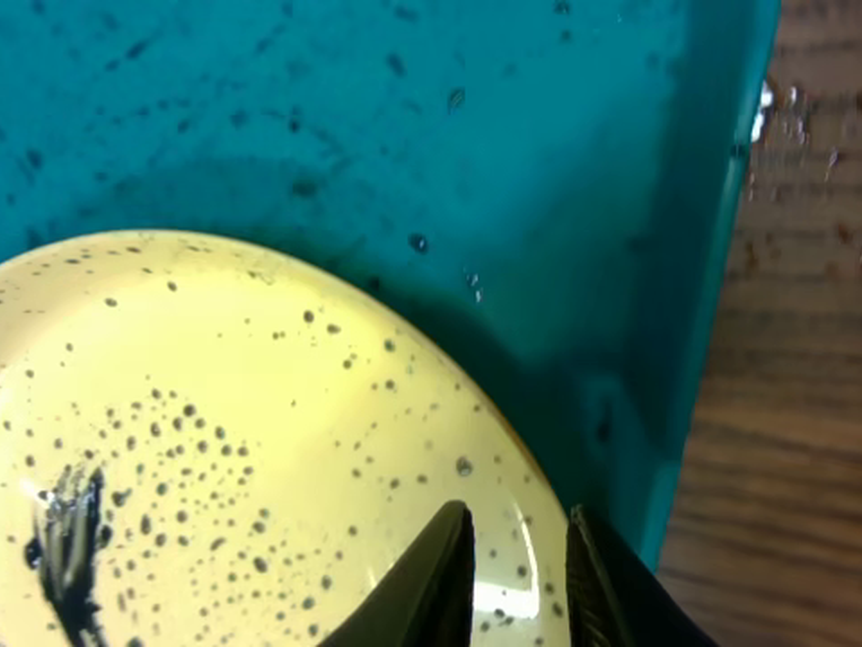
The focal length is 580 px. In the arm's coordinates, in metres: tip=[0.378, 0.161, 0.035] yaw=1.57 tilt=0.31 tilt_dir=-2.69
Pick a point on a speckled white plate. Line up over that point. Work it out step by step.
Speckled white plate: at (173, 360)
Where the gripper would land: (539, 454)
Error right in the image ≈ -0.088 m
Error up in the image ≈ 0.018 m
Image right, in the arm's axes = (cos(yaw), sin(yaw)) = (cos(1.57), sin(1.57)) = (0.001, 1.000)
Image up, in the arm's axes = (-sin(yaw), cos(yaw)) = (-1.000, 0.001)
Move = error right × image right + error up × image up = -0.088 × (0.001, 1.000) + 0.018 × (-1.000, 0.001) = (-0.018, -0.088) m
Target = tip + move = (0.378, 0.161) + (-0.018, -0.088) = (0.360, 0.073) m
Distance to move = √((-0.018)² + (-0.088)²) = 0.090 m
Lined up to begin with (within 0.02 m)? 0.090 ≥ 0.02, so no
